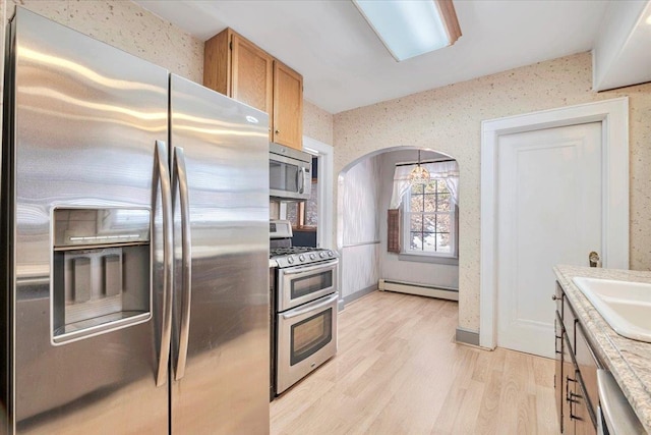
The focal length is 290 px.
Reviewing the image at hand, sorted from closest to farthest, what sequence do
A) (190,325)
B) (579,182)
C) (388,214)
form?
1. (190,325)
2. (579,182)
3. (388,214)

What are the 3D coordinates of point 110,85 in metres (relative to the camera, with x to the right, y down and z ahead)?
(-0.75, -0.46, 1.02)

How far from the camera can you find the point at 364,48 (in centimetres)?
232

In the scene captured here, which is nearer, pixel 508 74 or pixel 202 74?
pixel 202 74

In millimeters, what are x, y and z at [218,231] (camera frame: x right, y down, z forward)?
(-496, 66, 1359)

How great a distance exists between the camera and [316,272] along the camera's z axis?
2.32 metres

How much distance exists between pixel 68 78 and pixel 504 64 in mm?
3004

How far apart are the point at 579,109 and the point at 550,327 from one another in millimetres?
1850

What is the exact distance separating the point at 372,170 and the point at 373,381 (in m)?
3.48

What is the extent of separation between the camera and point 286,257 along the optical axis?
81.3 inches

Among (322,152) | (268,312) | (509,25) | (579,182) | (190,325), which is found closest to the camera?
(190,325)

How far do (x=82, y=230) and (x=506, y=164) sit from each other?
315 cm

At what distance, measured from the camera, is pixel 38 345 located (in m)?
0.87

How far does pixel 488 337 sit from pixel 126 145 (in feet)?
10.2

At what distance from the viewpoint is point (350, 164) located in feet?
12.2

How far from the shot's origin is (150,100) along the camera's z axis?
1.12 m

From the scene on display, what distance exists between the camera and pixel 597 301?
44.3 inches

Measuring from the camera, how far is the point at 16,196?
0.83 m

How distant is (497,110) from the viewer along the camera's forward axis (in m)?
2.71

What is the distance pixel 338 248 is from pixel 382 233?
169 centimetres

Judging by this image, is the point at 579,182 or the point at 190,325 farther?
the point at 579,182

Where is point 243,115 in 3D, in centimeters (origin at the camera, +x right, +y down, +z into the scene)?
(-42, -52, 150)

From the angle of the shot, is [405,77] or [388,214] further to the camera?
[388,214]
